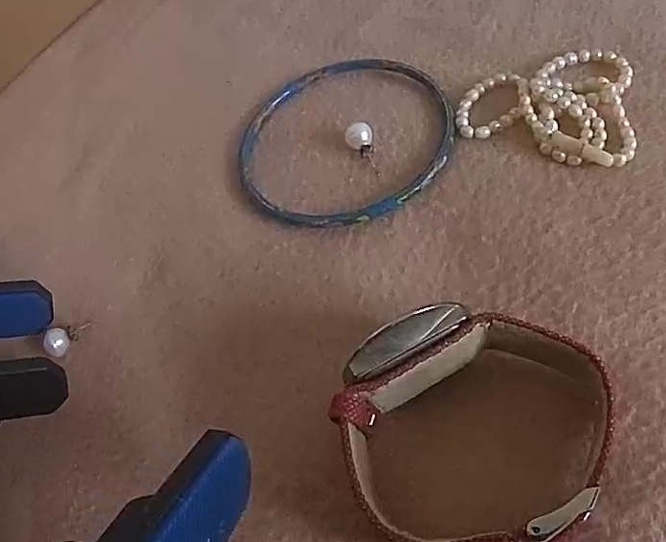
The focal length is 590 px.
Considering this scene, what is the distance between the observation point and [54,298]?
0.19 metres

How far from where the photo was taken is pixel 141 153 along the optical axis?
21.2 cm

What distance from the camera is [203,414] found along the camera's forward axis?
5.90 inches

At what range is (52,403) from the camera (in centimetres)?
15.6

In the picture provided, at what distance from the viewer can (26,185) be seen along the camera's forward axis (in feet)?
0.75

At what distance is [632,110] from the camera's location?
0.16 m

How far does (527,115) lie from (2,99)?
10.86 inches

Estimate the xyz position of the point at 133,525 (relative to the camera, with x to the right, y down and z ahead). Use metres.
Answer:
(-0.034, 0.040, 0.085)

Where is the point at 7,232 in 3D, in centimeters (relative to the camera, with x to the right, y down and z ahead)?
(-13.6, -1.5, 21.5)

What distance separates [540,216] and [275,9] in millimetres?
161

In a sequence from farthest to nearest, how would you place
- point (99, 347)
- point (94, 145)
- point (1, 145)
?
1. point (1, 145)
2. point (94, 145)
3. point (99, 347)

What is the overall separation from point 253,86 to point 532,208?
0.12 meters

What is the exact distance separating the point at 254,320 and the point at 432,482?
65 mm

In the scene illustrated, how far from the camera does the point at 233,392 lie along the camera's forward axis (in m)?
0.15

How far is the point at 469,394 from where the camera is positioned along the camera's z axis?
13.3cm

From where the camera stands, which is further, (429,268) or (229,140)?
(229,140)

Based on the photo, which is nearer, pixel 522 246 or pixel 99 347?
pixel 522 246

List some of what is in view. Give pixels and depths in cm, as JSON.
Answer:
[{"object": "earring", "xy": [55, 339], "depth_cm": 17.2}, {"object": "red-strapped watch", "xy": [473, 438], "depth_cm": 12.7}]
